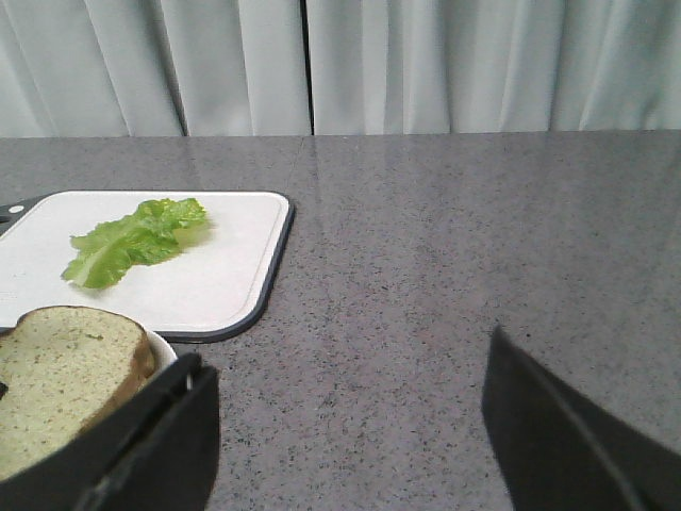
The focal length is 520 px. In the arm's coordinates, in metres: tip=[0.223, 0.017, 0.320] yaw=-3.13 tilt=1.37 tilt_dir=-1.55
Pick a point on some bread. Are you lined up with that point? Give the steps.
Bread: pixel (75, 362)
Where the gripper would land if it went straight down: below the image
Error right in the image ≈ -0.192 m
Error up in the image ≈ 0.176 m
Image right, in the arm's axes = (cos(yaw), sin(yaw)) = (cos(-3.13), sin(-3.13)) = (-1.000, -0.012)
Image up, in the arm's axes = (-sin(yaw), cos(yaw)) = (0.012, -1.000)
Move = error right × image right + error up × image up = -0.192 × (-1.000, -0.012) + 0.176 × (0.012, -1.000) = (0.194, -0.174) m
Goal = tip + move = (0.223, 0.017) + (0.194, -0.174) = (0.417, -0.157) m
Length of the move = √(0.194² + (-0.174)²) = 0.261 m
Lined up (within 0.02 m)? 0.261 ≥ 0.02, so no
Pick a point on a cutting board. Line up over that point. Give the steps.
Cutting board: pixel (204, 295)
Where the gripper would land if it went straight down: below the image
Error right in the image ≈ -0.139 m
Error up in the image ≈ 0.291 m
Image right, in the arm's axes = (cos(yaw), sin(yaw)) = (cos(-3.13), sin(-3.13)) = (-1.000, -0.012)
Image up, in the arm's axes = (-sin(yaw), cos(yaw)) = (0.012, -1.000)
Move = error right × image right + error up × image up = -0.139 × (-1.000, -0.012) + 0.291 × (0.012, -1.000) = (0.142, -0.289) m
Goal = tip + move = (0.223, 0.017) + (0.142, -0.289) = (0.365, -0.272) m
Length of the move = √(0.142² + (-0.289)²) = 0.322 m
Lined up already (within 0.02 m)? 0.322 ≥ 0.02, so no
